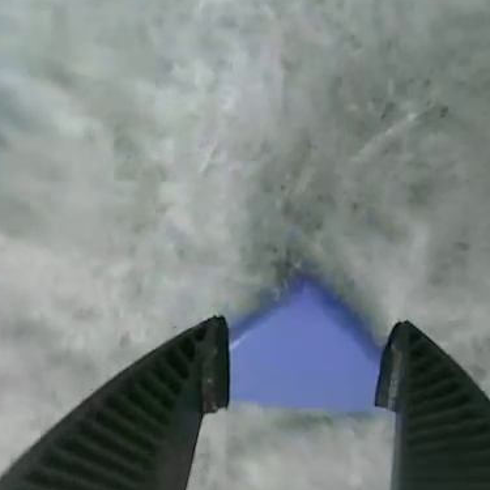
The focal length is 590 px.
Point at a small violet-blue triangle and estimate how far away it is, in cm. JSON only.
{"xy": [301, 356], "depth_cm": 13.6}
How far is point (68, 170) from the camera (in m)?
0.13
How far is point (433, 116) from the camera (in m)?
0.12
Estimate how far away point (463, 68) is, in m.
0.12
